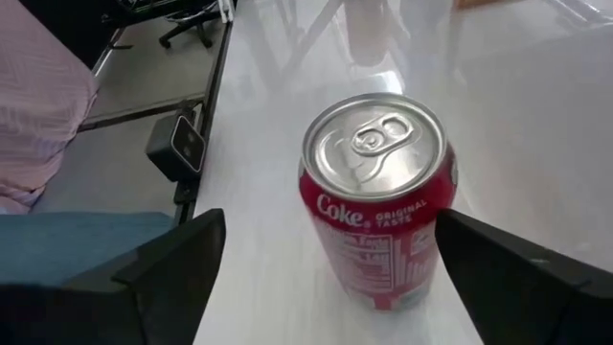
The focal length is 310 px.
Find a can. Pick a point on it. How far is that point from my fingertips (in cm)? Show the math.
Where the fingertips would meet: at (336, 226), depth ≈ 10.9 cm
Can: at (377, 211), depth ≈ 10.8 cm
Ahead = object depth - fingertip depth = 10.8 - 10.9 = -0.1 cm
Right of the fingertips ≈ 1.4 cm
Down from the fingertips ≈ -0.6 cm
Total distance = √(ahead² + right² + down²) = √((-0.1)² + 1.4² + (-0.6)²) = 1.5 cm
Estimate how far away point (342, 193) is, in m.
0.111
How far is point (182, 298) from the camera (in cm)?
7.5
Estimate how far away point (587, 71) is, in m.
0.274
